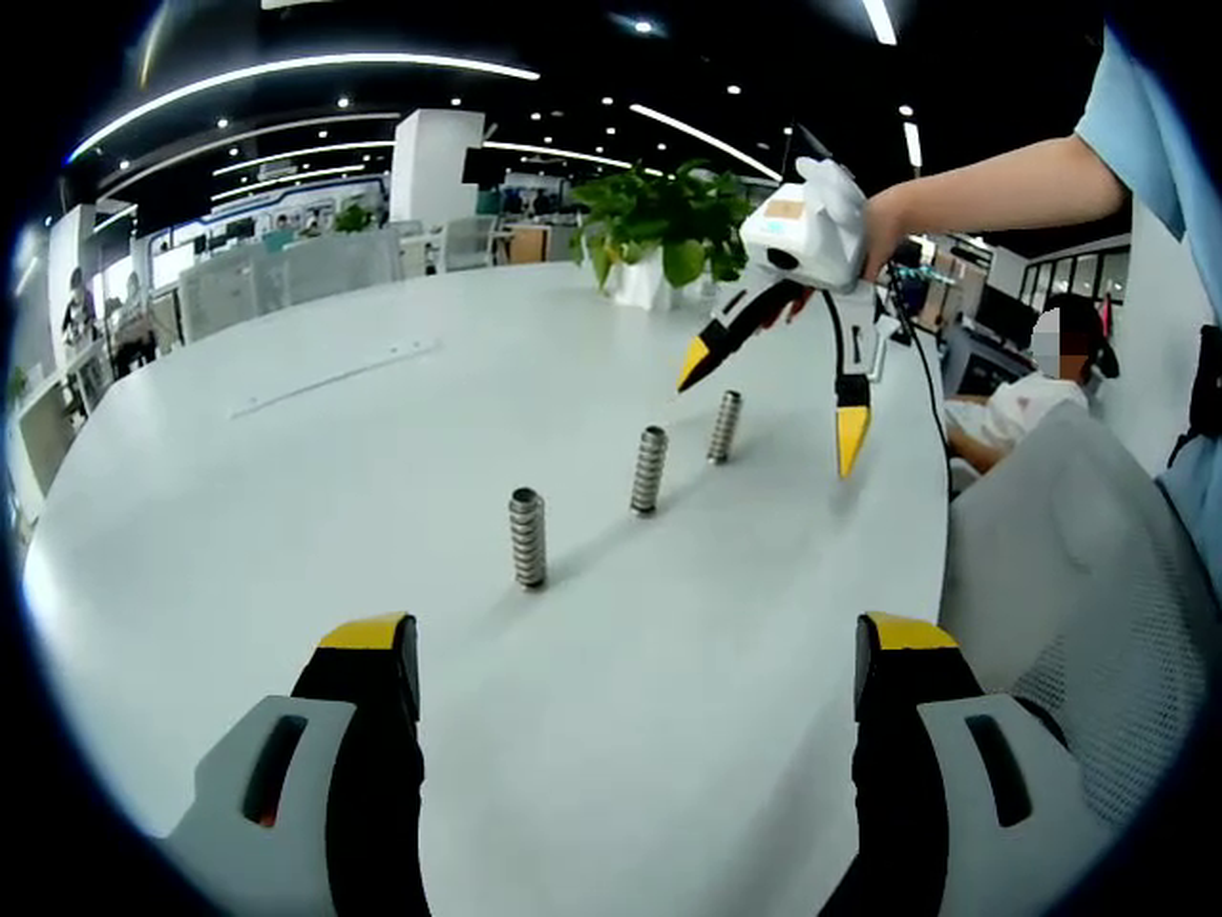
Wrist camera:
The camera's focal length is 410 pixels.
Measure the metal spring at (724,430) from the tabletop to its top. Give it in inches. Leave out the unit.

2

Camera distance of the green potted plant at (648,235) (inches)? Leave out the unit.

24

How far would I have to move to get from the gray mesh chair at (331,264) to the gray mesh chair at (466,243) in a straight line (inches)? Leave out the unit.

89

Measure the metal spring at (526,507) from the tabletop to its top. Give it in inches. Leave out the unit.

2

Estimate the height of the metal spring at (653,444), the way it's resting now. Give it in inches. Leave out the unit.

2

